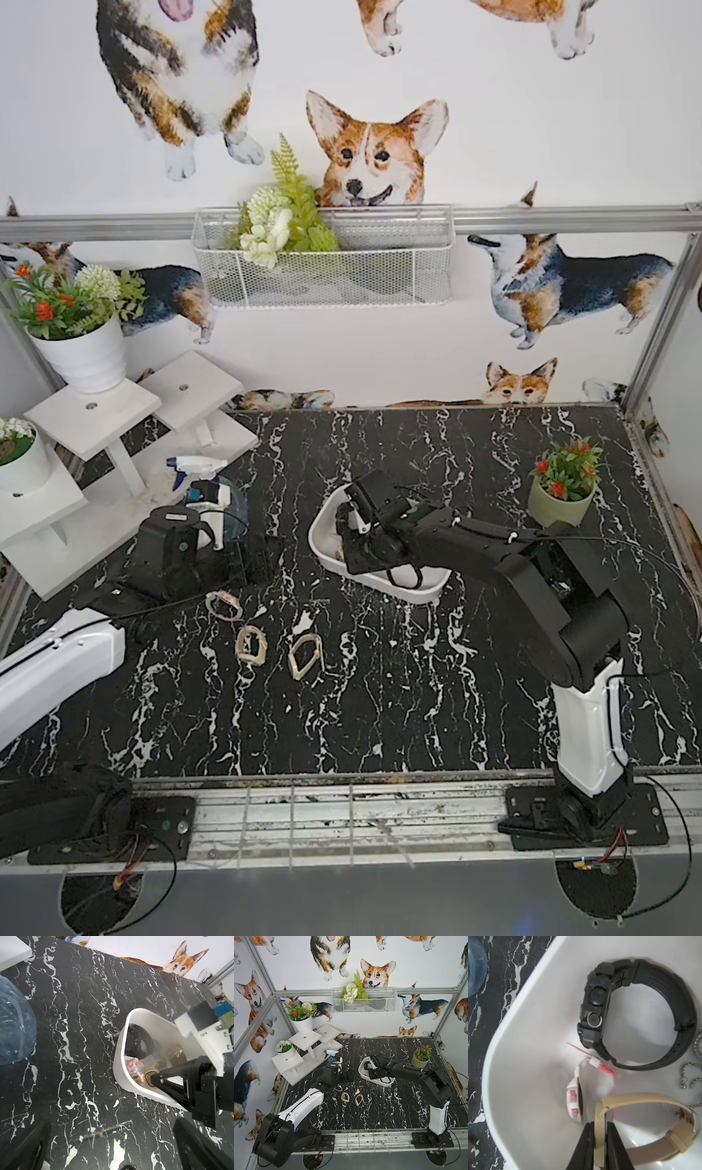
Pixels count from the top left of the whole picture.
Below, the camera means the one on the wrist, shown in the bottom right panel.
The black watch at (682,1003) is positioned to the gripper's right.
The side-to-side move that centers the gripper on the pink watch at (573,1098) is 2.1cm left.
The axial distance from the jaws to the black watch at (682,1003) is 4.4cm.
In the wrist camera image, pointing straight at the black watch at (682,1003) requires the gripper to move up.
